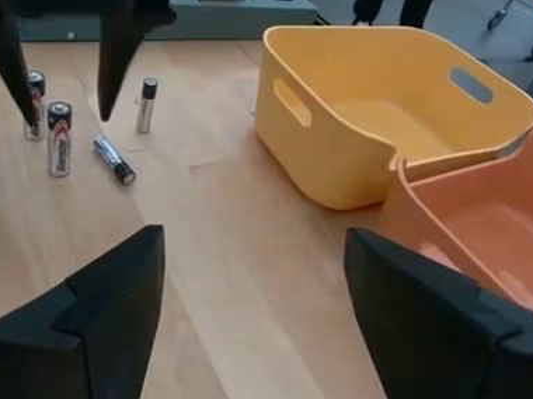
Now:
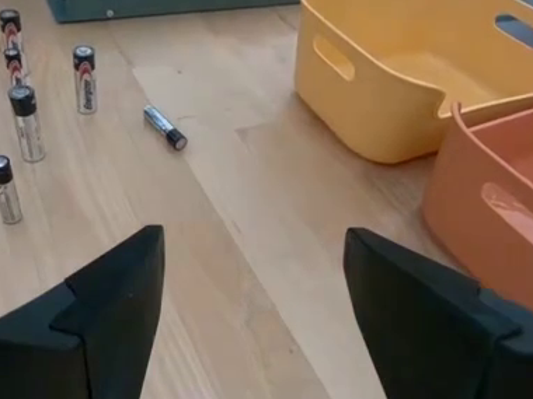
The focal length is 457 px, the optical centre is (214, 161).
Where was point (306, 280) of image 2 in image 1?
[244, 331]
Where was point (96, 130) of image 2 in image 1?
[41, 159]
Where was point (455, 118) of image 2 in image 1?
[398, 173]
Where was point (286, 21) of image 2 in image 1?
[249, 56]
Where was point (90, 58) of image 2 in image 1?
[40, 84]
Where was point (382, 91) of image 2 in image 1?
[332, 140]
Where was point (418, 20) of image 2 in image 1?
[376, 67]
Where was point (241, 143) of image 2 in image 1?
[192, 180]
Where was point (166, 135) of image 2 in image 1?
[114, 168]
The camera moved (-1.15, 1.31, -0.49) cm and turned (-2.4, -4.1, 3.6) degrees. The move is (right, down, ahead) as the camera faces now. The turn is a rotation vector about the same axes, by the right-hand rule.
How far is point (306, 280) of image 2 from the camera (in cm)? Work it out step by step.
Match in image 1: (244, 331)
Lens distortion: small
Corrected for the turn = (244, 331) rotated by (2.4, 4.1, -3.6) degrees = (286, 308)
Disparity in y = 308 - 280 = 28 px
Pixels from centre = 308 - 161 = 147 px
Depth = (focal length * move down - pixels from centre * move ahead) / disparity = (457 * 1.31 - 147 * (-0.49)) / 28 = (598.67 - (-72.03)) / 28 = 670.7 / 28 = 24.0 cm
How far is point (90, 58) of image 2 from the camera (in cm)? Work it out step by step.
Match in image 1: (40, 84)
Lens distortion: small
Corrected for the turn = (40, 84) rotated by (2.4, 4.1, -3.6) degrees = (70, 76)
Disparity in x = 70 - 90 = -20 px
Pixels from centre = 70 - 214 = -144 px
Depth = (focal length * move right - pixels from centre * move ahead) / disparity = (457 * (-1.15) - (-144) * (-0.49)) / (-20) = (-525.55 - 70.56) / (-20) = -596.11 / (-20) = 29.8 cm
